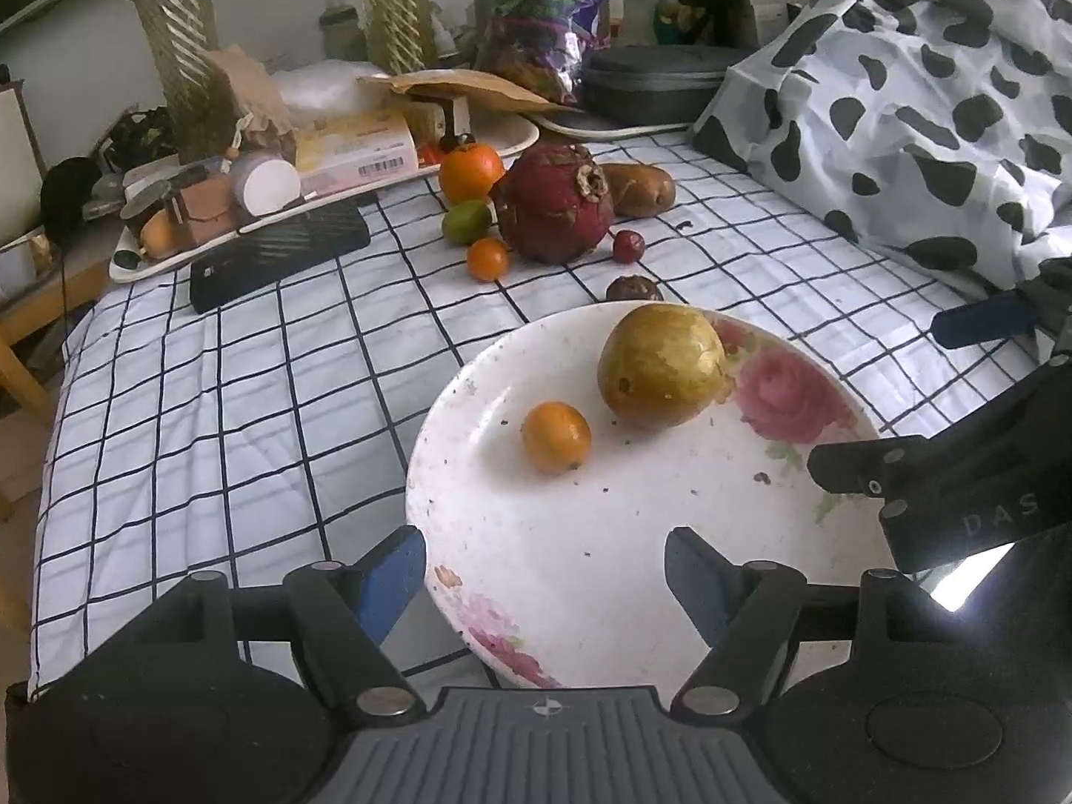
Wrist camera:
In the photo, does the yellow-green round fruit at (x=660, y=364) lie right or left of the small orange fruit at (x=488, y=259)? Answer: right
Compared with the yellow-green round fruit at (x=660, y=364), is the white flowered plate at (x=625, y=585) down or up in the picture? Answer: down
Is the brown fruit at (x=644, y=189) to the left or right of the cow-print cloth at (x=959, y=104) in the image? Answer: left
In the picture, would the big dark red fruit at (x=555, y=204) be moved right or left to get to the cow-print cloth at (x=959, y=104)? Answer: right
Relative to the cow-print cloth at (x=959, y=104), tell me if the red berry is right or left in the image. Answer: left
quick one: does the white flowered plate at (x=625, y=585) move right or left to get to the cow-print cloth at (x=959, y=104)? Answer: right
